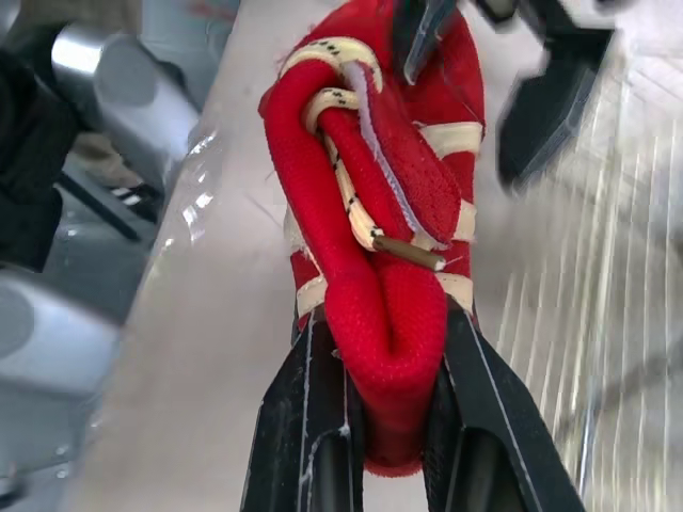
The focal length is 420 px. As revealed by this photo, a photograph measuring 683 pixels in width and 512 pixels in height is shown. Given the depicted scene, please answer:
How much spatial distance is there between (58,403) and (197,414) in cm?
20.8

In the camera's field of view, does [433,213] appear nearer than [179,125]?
Yes

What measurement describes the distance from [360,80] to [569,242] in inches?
10.23

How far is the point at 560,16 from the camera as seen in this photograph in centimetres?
15.7

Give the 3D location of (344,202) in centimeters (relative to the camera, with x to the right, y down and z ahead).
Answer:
(0.1, -1.1, 7.9)

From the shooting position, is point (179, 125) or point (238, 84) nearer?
point (238, 84)

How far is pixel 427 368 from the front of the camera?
62 millimetres

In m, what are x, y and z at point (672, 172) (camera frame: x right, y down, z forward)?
(0.258, -0.067, 0.317)

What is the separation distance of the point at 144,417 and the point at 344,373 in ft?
0.559

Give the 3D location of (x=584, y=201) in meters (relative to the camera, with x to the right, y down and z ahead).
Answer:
(0.180, -0.043, 0.304)

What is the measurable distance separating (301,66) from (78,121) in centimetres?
34.2

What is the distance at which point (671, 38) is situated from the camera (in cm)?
29.5

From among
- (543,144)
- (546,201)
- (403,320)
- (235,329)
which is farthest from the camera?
(546,201)

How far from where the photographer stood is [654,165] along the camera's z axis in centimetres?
31.8

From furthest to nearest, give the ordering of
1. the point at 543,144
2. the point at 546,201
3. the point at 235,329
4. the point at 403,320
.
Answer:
the point at 546,201, the point at 235,329, the point at 543,144, the point at 403,320

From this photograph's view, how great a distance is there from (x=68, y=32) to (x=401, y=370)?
0.390m

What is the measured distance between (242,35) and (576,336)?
0.293m

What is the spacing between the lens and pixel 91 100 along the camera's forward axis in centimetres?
33.6

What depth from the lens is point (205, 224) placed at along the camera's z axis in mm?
226

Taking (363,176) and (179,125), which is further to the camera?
(179,125)

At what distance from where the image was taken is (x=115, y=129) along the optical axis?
36.2cm

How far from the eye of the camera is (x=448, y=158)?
109mm

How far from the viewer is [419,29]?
10.6 centimetres
